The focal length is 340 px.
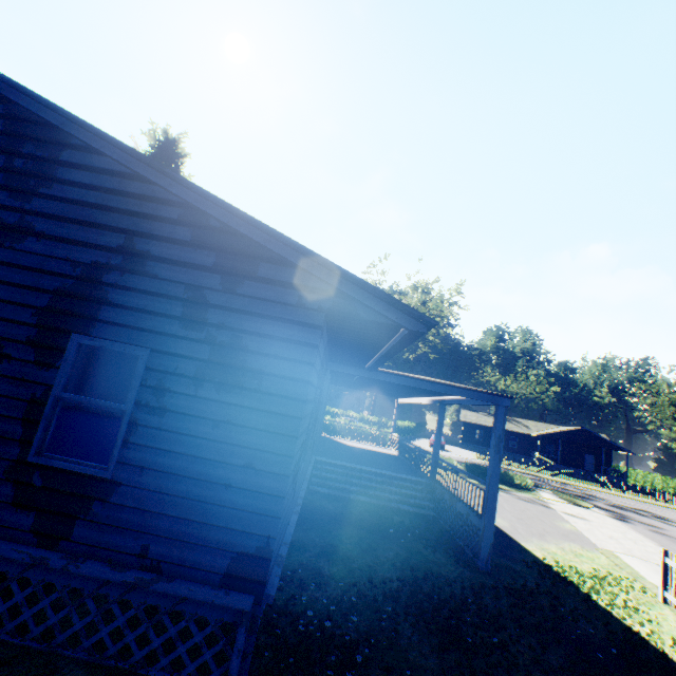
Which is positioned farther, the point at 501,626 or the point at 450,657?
the point at 501,626

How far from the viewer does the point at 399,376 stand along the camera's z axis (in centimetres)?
926

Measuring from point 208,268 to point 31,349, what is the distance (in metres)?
2.43

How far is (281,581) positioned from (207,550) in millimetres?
2874

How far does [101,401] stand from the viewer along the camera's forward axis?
4195mm

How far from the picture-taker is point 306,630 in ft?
16.0

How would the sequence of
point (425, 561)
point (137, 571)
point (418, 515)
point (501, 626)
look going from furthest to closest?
point (418, 515), point (425, 561), point (501, 626), point (137, 571)

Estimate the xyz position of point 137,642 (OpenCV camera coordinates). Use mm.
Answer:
(-2440, 3715, 4121)

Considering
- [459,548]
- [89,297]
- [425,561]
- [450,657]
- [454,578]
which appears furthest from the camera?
[459,548]

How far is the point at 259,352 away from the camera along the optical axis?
4.35 metres

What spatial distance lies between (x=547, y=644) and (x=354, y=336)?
6315 millimetres

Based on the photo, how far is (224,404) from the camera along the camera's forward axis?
4.22 meters

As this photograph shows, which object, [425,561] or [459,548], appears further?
[459,548]

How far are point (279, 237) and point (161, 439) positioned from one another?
2.85 m

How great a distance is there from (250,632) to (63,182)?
6296mm

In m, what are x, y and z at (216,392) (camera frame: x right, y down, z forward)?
(-1.53, 0.68, 4.25)

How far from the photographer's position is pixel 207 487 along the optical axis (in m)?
4.04

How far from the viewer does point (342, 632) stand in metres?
4.99

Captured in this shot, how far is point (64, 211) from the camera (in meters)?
4.66

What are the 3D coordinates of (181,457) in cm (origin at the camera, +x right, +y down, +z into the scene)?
(-190, 145, 410)

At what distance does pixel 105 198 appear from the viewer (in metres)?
4.70

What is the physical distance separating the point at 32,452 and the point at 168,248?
9.78ft

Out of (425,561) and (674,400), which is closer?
(425,561)
